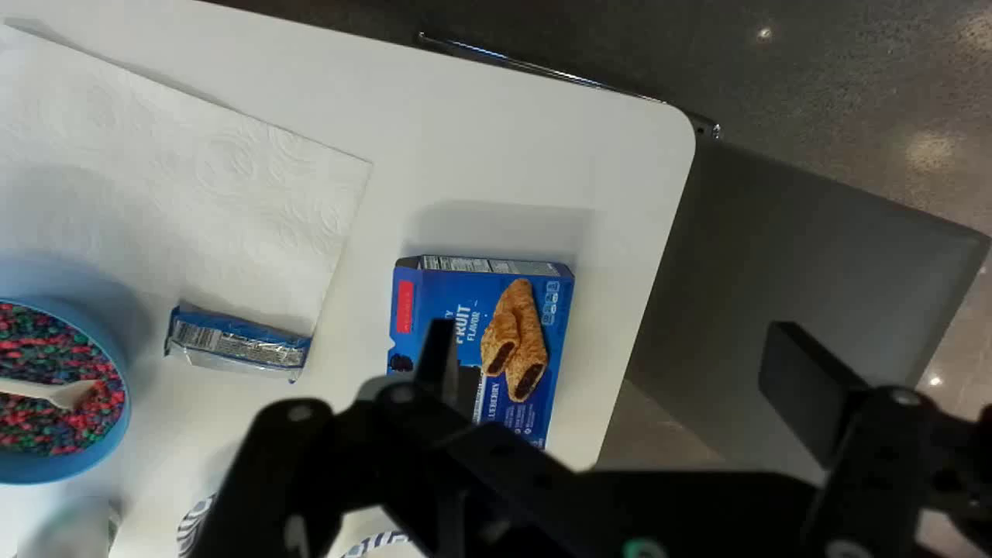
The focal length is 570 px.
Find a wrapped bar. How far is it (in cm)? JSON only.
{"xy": [236, 342], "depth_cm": 51.9}
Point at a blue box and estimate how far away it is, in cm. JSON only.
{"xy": [480, 333], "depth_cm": 53.5}
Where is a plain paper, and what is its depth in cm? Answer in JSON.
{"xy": [232, 179], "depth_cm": 48.3}
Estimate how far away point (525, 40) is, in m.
1.195
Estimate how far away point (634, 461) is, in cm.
171.8
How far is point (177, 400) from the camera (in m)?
0.552
